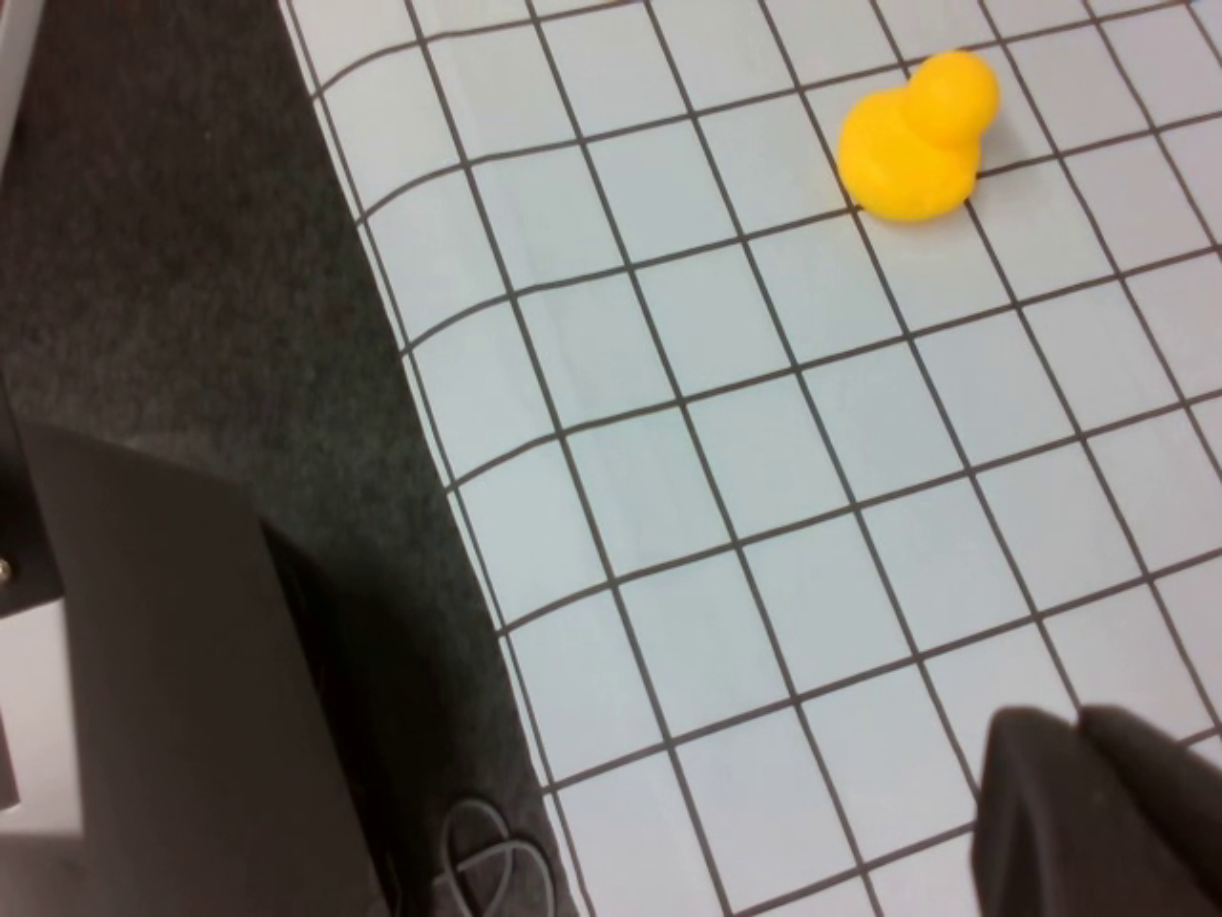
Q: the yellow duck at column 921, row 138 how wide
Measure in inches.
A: Around 1.8 inches across.
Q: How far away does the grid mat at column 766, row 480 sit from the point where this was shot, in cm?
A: Somewhere near 36.2 centimetres.
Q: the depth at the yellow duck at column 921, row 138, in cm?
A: I'd say 37.6 centimetres.
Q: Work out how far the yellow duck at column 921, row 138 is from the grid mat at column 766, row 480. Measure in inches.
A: That's roughly 4.8 inches.
